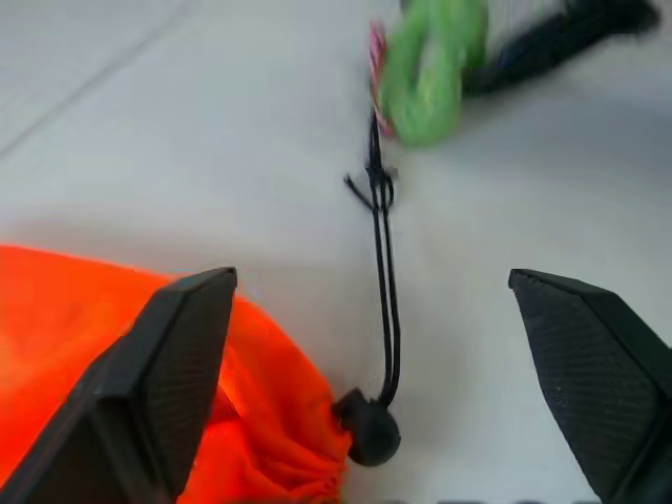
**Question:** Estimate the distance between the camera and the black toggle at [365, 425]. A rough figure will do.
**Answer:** 12 cm

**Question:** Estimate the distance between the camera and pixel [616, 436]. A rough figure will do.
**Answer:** 7 cm

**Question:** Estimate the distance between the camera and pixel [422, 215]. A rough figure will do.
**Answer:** 18 cm

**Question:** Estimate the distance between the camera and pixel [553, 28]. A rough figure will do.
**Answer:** 19 cm

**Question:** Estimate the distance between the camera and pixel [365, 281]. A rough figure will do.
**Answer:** 16 cm

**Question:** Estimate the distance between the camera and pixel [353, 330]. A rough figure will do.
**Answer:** 15 cm

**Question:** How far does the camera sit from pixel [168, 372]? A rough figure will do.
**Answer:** 7 cm

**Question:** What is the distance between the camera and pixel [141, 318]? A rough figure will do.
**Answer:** 7 cm

